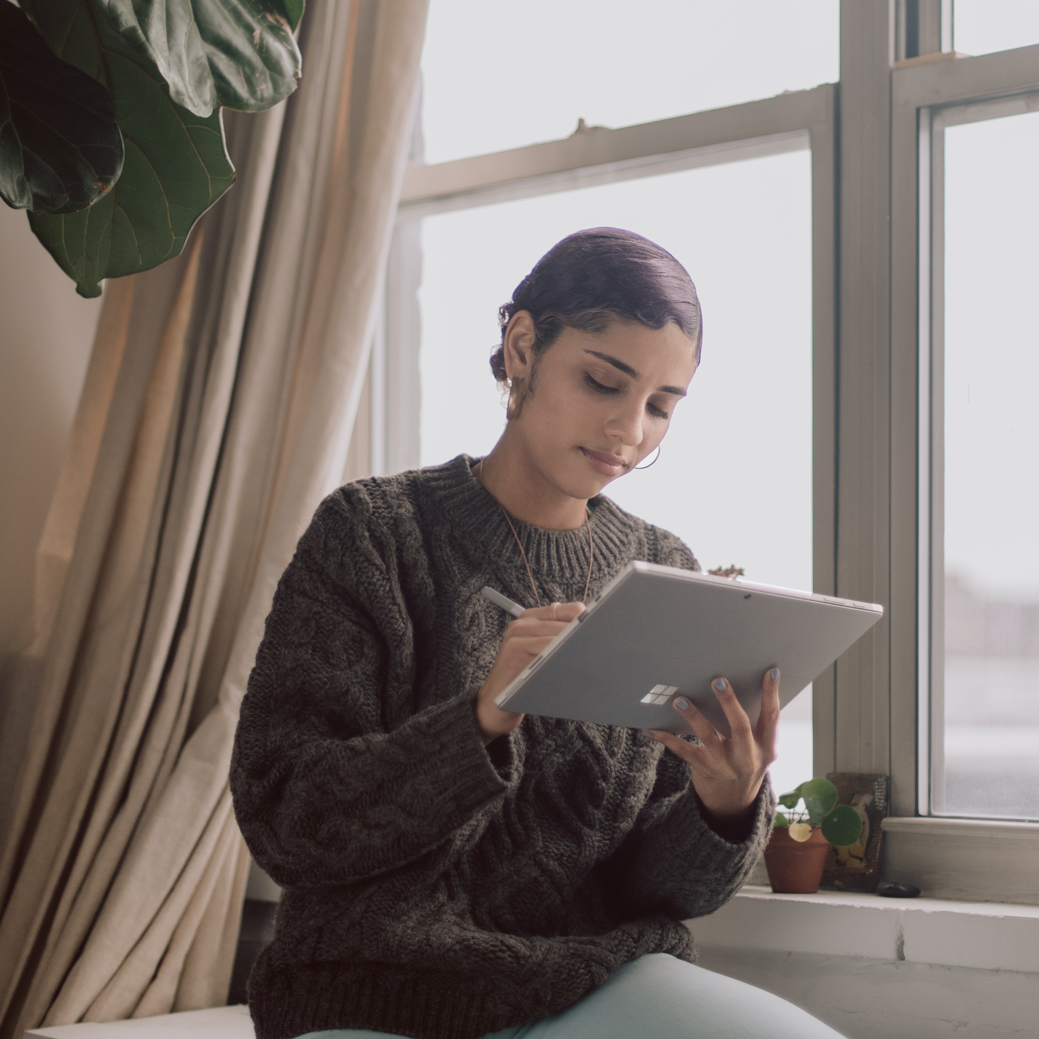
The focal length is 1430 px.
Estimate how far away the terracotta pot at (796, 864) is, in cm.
163.8
